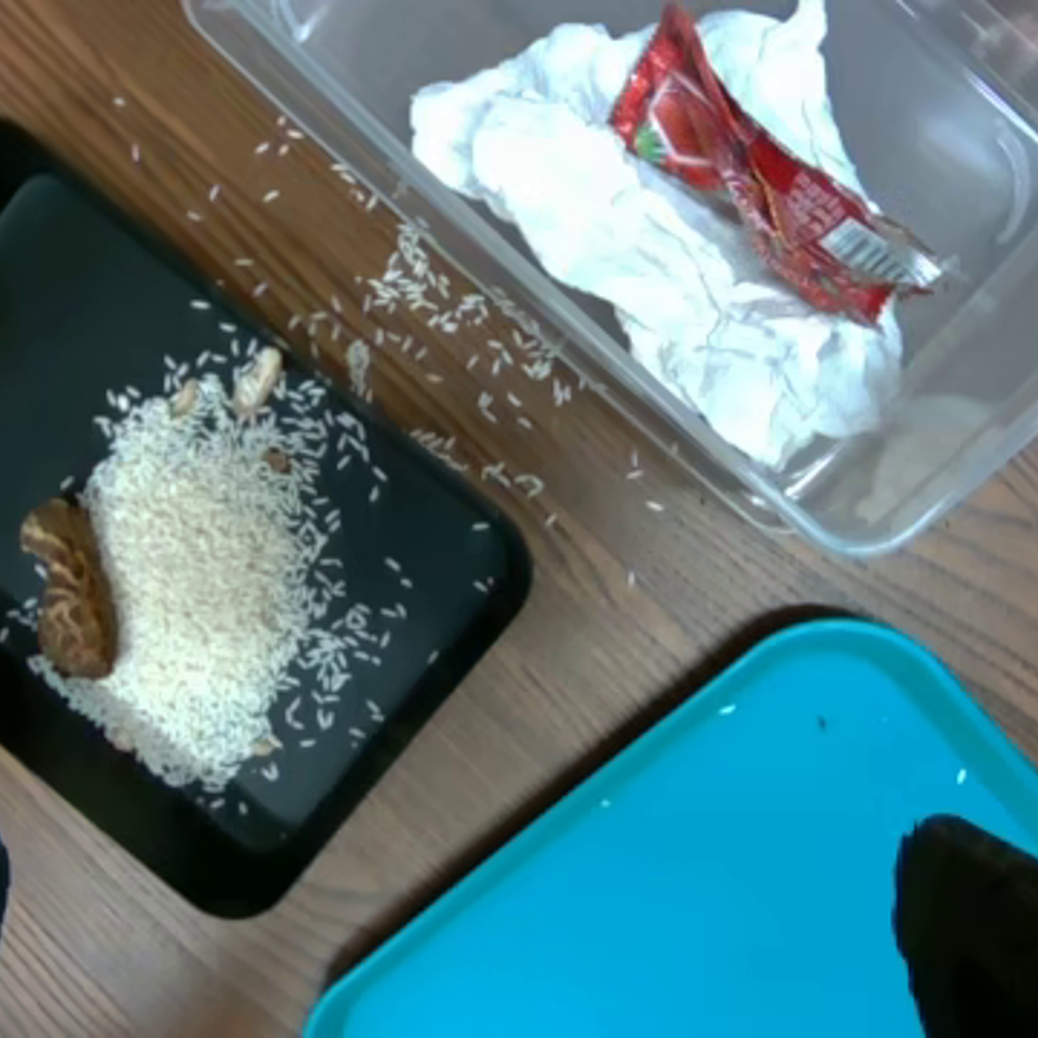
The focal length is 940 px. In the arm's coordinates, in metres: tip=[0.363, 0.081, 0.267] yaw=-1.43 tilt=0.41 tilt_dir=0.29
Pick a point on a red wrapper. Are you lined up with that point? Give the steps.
Red wrapper: at (846, 258)
Spot straight below the gripper: (502, 579)
Error right in the image ≈ 0.112 m
Error up in the image ≈ 0.111 m
Image right, in the arm's axes = (cos(yaw), sin(yaw)) = (cos(-1.43), sin(-1.43)) = (0.140, -0.990)
Image up, in the arm's axes = (-sin(yaw), cos(yaw)) = (0.990, 0.140)
Move = error right · image right + error up · image up = 0.112 · (0.140, -0.990) + 0.111 · (0.990, 0.140) = (0.126, -0.095) m
Goal = tip + move = (0.363, 0.081) + (0.126, -0.095) = (0.489, -0.014) m
Length of the move = √(0.126² + (-0.095)²) = 0.158 m
Lined up (within 0.02 m)? 0.158 ≥ 0.02, so no
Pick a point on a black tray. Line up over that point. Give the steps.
Black tray: at (7, 312)
Spot straight below the gripper: (502, 579)
Error right in the image ≈ -0.200 m
Error up in the image ≈ 0.103 m
Image right, in the arm's axes = (cos(yaw), sin(yaw)) = (cos(-1.43), sin(-1.43)) = (0.140, -0.990)
Image up, in the arm's axes = (-sin(yaw), cos(yaw)) = (0.990, 0.140)
Move = error right · image right + error up · image up = -0.200 · (0.140, -0.990) + 0.103 · (0.990, 0.140) = (0.074, 0.212) m
Goal = tip + move = (0.363, 0.081) + (0.074, 0.212) = (0.437, 0.293) m
Length of the move = √(0.074² + 0.212²) = 0.225 m
Lined up before the move (within 0.02 m)? 0.225 ≥ 0.02, so no
